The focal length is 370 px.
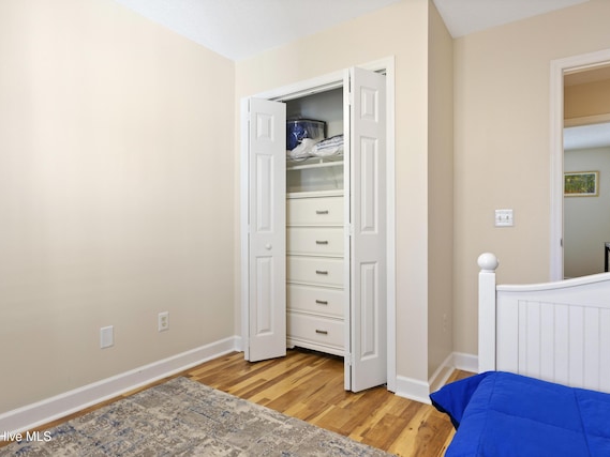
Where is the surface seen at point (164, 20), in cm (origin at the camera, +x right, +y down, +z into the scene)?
(-95, -141, 248)

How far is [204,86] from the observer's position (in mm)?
2855

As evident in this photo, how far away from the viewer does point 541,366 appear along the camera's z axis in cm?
131

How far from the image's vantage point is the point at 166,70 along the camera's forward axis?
2.57 metres

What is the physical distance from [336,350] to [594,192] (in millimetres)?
6396

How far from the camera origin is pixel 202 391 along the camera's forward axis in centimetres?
230

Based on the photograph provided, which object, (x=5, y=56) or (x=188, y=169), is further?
(x=188, y=169)

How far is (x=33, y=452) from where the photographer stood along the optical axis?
166 cm

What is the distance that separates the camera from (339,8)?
239cm

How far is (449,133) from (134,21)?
7.43ft

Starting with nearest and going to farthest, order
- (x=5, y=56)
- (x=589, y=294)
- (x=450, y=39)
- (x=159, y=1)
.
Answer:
(x=589, y=294) < (x=5, y=56) < (x=159, y=1) < (x=450, y=39)

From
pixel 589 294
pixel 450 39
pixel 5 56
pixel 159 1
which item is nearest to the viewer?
pixel 589 294

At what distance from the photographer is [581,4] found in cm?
234

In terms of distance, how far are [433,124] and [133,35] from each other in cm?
201

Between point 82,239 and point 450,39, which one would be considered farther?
point 450,39

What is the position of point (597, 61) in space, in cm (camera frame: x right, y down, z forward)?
(181, -104, 232)

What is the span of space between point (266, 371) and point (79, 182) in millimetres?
1742

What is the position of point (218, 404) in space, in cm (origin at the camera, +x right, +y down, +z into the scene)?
(-51, 102, 213)

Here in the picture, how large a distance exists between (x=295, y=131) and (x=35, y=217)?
1992 millimetres

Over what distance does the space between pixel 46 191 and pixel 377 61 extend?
2115 mm

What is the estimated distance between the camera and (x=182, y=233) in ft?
8.80

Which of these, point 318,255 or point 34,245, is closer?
point 34,245

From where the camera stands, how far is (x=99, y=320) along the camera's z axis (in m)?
2.19
